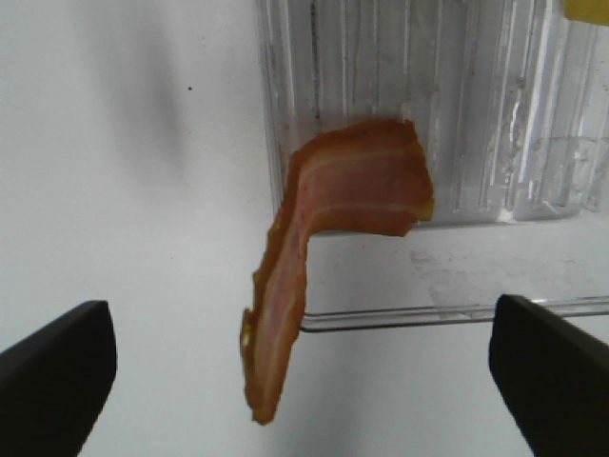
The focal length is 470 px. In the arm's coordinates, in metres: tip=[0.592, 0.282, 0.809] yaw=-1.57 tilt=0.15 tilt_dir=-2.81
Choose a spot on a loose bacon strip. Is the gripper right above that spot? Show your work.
Loose bacon strip: at (334, 187)
Where the gripper would land: (300, 302)
Offset right in the picture ≈ 0.016 m
Offset up in the picture ≈ 0.008 m
Picture right, in the arm's axes = (cos(yaw), sin(yaw)) = (cos(-1.57), sin(-1.57)) = (0.001, -1.000)
Picture up, in the arm's axes = (-sin(yaw), cos(yaw)) = (1.000, 0.001)
Move = offset right × picture right + offset up × picture up = 0.016 × (0.001, -1.000) + 0.008 × (1.000, 0.001) = (0.008, -0.016) m
New position = tip + move = (0.592, 0.282) + (0.008, -0.016) = (0.600, 0.266) m
Distance to move = √(0.008² + (-0.016)²) = 0.018 m
Lined up (within 0.02 m)? 0.018 < 0.02, so yes
